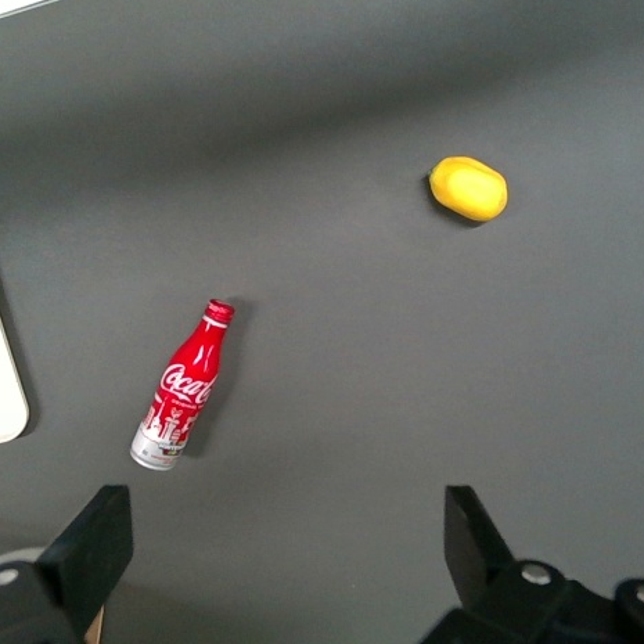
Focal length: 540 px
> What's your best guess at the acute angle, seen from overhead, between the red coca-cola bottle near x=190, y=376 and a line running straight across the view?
64°
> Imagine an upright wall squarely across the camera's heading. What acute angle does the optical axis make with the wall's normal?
80°
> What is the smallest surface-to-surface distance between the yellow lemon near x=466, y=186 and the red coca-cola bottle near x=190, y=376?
233 mm
